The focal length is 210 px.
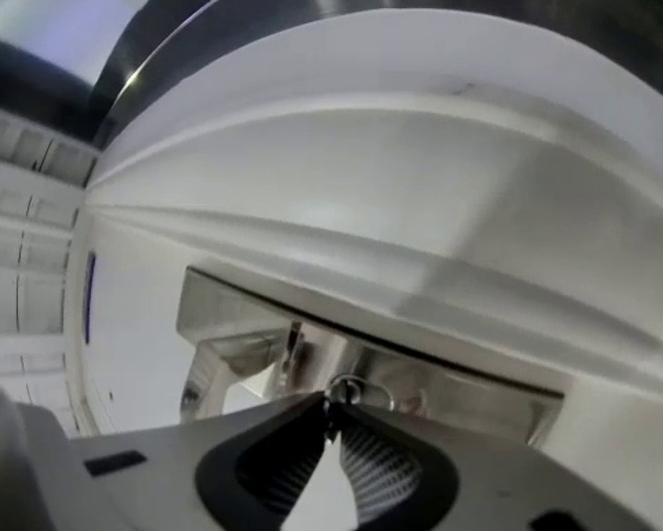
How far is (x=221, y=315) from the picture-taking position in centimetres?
16.0

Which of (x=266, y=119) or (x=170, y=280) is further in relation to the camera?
(x=170, y=280)

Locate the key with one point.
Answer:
(338, 400)

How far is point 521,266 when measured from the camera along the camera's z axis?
69 mm

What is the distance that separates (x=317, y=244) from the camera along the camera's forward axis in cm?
10.8

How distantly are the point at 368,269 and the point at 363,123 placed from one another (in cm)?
7.1

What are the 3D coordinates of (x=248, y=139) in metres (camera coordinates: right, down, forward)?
(-0.053, -0.082, 0.122)

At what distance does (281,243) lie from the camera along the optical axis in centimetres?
11.7

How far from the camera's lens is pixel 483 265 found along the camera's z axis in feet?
0.248

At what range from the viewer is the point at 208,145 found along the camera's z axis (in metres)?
0.139

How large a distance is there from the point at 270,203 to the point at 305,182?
0.082 feet

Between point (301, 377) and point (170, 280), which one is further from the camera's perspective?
point (170, 280)

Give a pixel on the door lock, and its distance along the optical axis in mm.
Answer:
(473, 391), 85 mm

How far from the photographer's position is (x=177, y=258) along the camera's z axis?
0.674 ft

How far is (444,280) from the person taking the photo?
83 mm

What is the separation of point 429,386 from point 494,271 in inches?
2.70

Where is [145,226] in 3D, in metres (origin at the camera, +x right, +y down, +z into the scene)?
(-0.219, -0.052, 0.198)

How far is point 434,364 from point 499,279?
0.055 metres

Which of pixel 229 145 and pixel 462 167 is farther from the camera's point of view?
pixel 229 145
